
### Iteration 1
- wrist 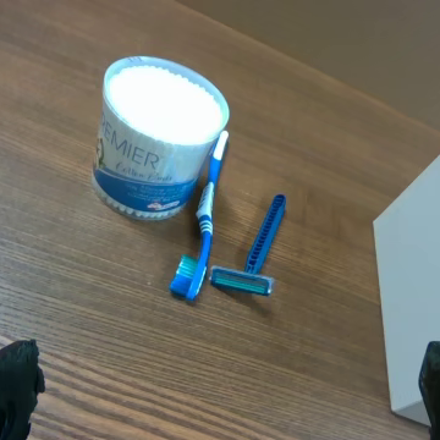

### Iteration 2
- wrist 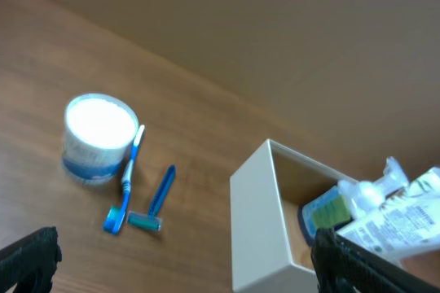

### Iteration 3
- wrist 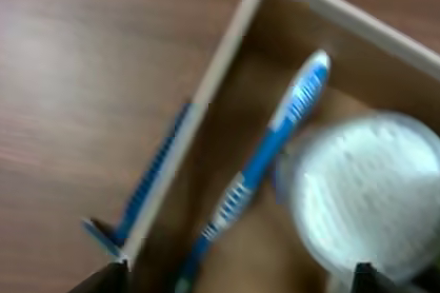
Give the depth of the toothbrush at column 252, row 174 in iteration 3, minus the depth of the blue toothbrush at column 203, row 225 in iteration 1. -9.2 cm.
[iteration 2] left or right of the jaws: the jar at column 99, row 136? Left.
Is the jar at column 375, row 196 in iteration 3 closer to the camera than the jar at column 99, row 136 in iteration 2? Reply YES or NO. YES.
